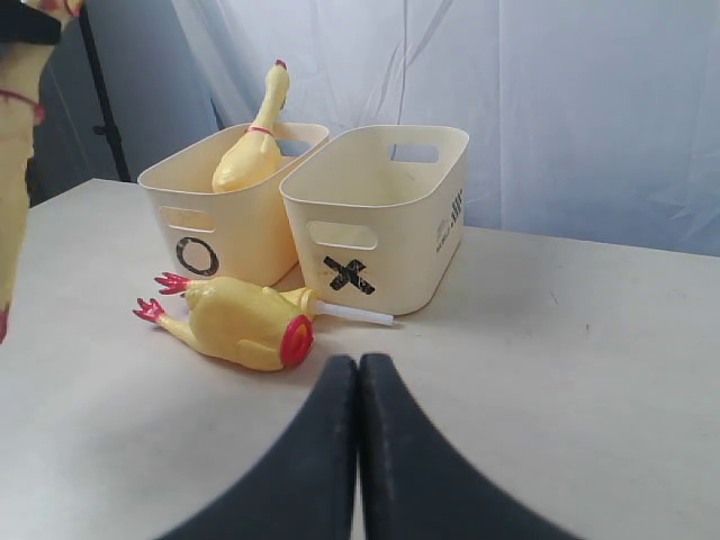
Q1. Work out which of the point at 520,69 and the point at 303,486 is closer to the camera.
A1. the point at 303,486

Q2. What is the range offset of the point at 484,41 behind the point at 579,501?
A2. approx. 37.5 cm

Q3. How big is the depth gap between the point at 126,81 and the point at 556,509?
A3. approx. 89.0 cm

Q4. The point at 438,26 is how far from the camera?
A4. approx. 80.6 cm

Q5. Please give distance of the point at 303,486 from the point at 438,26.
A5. approx. 82.3 cm

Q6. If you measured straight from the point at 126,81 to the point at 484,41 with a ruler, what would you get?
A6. approx. 88.1 cm

